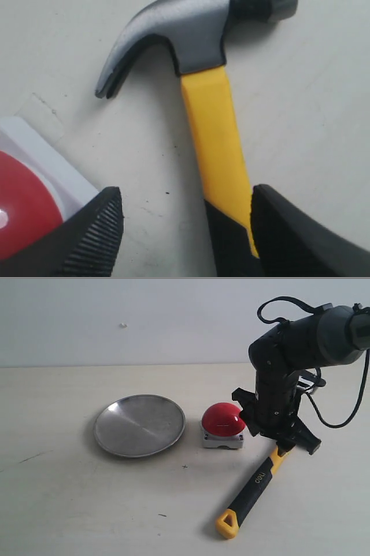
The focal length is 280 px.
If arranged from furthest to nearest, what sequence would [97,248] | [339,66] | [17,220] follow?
[339,66] > [17,220] > [97,248]

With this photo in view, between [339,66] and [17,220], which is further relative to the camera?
[339,66]

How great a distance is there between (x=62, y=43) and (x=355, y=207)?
190 millimetres

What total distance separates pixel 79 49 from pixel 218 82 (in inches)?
3.27

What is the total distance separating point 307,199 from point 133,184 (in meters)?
0.10

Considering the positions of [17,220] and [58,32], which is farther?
[58,32]

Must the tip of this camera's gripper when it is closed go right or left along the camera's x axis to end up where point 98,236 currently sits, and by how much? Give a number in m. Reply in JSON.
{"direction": "left", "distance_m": 0.029}

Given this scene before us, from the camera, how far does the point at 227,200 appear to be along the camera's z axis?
0.15 m

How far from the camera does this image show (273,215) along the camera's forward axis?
95mm

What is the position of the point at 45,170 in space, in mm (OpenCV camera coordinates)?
(-70, 22, 146)

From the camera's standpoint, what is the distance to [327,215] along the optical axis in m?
0.16

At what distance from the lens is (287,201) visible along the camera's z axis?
0.331ft

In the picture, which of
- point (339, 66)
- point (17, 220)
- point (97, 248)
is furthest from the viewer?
point (339, 66)

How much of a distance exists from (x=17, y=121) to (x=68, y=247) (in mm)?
113

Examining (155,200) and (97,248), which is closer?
(97,248)

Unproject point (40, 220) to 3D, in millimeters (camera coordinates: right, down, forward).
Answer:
(-62, 40, 123)

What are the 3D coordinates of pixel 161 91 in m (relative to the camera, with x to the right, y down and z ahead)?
(-0.013, -0.021, 0.163)

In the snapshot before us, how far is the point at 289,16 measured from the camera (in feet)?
0.47

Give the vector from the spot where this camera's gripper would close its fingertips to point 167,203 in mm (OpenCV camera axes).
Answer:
(-11, 11, 50)

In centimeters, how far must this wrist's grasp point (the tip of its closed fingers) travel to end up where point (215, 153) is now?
3.4

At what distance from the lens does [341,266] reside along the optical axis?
6.4 centimetres

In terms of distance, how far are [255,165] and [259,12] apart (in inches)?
3.20

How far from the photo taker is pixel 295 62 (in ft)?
0.51

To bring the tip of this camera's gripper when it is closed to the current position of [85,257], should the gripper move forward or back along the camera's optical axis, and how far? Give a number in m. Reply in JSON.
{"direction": "back", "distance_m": 0.040}

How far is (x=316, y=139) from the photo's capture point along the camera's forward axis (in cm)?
16.0

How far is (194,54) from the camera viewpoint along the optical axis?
0.450ft

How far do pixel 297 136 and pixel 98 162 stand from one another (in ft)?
0.38
